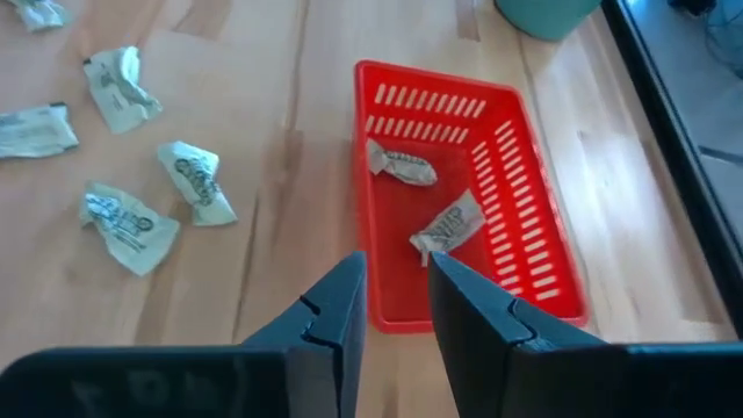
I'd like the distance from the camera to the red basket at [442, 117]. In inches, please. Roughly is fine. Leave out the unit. 10
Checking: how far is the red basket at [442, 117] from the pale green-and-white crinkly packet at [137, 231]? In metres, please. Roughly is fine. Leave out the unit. 0.19
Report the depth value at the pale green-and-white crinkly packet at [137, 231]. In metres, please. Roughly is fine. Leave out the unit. 0.19
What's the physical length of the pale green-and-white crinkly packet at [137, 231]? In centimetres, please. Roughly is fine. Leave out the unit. 5
